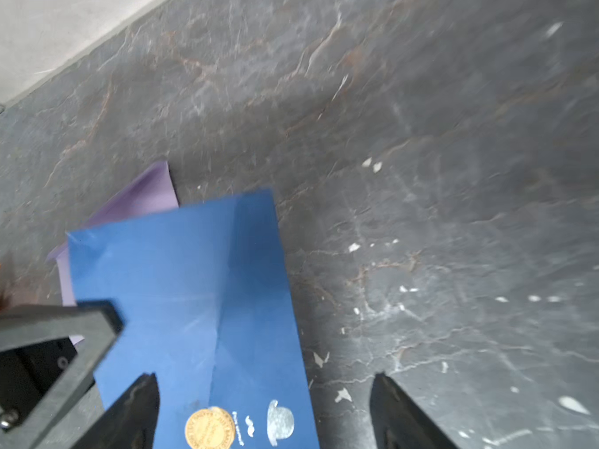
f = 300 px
To point my fingers straight at the round gold seal at 211,429, up or down in my image? Reply in plain English. Aiming the end effector at the round gold seal at 211,429 requires, in the camera image, a move down.
Which way to the round gold seal at 211,429 from the tool tip, left or right? Reply in plain English. To center on the round gold seal at 211,429, the arm must translate left.
gripper axis vs the blue paper at 187,268: inside 2cm? no
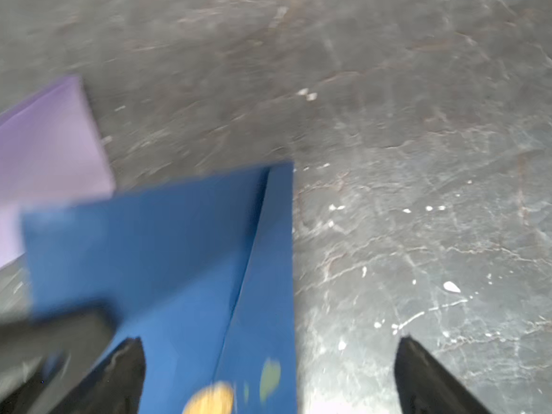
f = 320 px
Which way to the purple sheet at 33,160 from the tool tip, left or right? Reply in plain English. To center on the purple sheet at 33,160, the arm must translate left.
